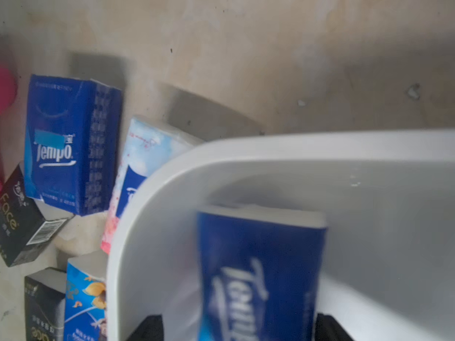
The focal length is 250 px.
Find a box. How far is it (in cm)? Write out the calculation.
Position in the image: (74, 108)
Edge pixels: (64, 209), (76, 80)
Apparent size = √((76 - 64)² + (209 - 80)²) = 130 px
Real size ≈ 6.8 cm
Distance = focal length · real size / apparent size = 250 · 6.8 / 130 = 13.1 cm
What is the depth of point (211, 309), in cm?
8.7
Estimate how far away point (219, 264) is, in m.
0.085
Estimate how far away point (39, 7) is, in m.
0.176
